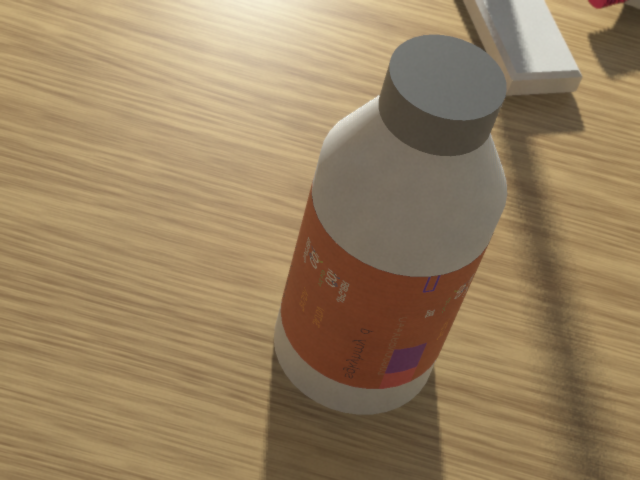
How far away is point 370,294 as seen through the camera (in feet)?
1.136

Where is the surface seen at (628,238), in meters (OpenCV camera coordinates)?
(0.111, -0.001, 0.459)

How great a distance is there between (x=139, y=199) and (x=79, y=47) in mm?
75

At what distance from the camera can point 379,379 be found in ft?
1.239

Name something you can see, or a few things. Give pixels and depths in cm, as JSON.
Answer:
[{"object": "bottle", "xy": [394, 229], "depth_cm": 32.7}]

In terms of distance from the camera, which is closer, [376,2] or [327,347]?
[327,347]

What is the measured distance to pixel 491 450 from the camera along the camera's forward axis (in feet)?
1.290

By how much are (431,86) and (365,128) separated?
0.024 meters

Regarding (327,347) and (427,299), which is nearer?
(427,299)

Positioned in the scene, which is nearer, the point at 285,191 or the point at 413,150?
the point at 413,150

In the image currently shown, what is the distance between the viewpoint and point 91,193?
1.406ft

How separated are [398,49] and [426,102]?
1.9 centimetres

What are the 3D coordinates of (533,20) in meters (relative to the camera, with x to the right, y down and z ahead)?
(0.085, -0.087, 0.507)

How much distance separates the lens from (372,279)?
1.120 feet

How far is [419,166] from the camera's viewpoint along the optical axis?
0.321 m

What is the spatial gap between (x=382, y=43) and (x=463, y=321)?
13.2 centimetres

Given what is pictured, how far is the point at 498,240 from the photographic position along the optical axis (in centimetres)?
44.7

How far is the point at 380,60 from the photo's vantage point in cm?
49.5
